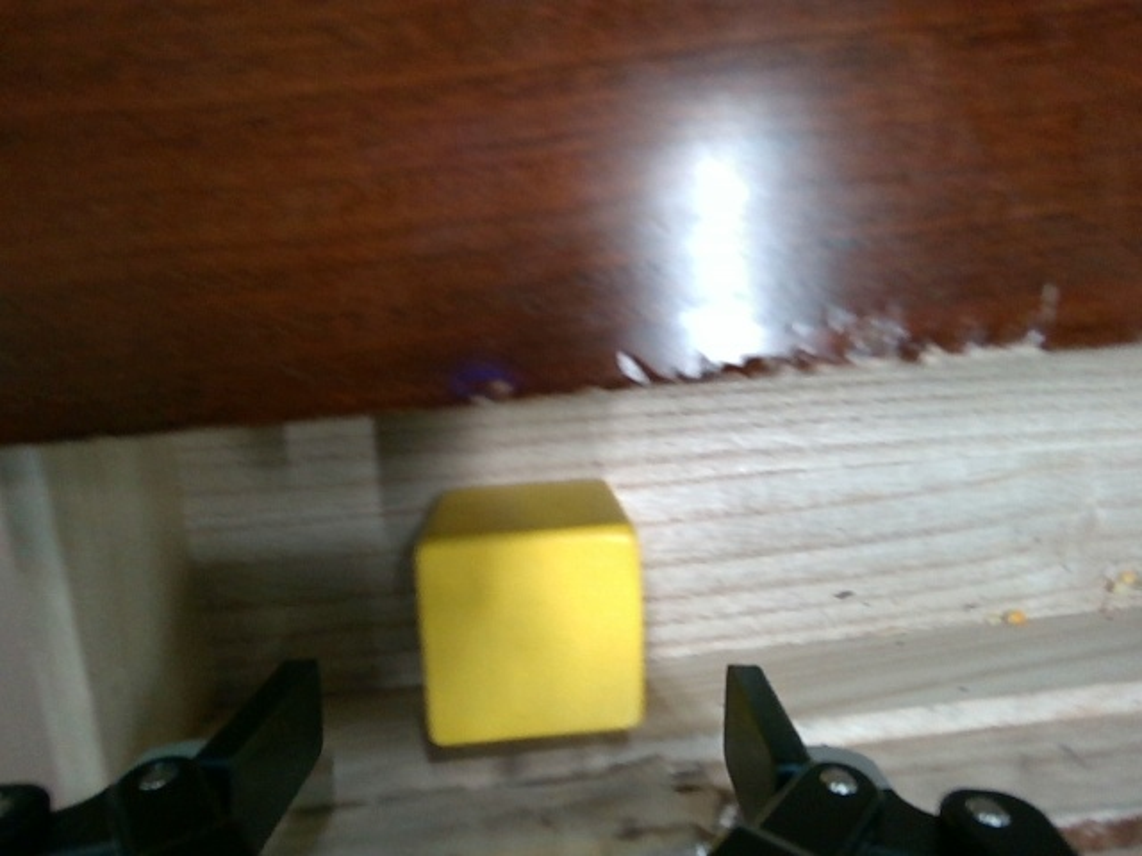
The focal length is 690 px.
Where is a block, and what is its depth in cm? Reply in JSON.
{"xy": [530, 612], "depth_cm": 16.2}
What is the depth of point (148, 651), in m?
0.17
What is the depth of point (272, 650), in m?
0.20
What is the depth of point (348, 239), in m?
0.11
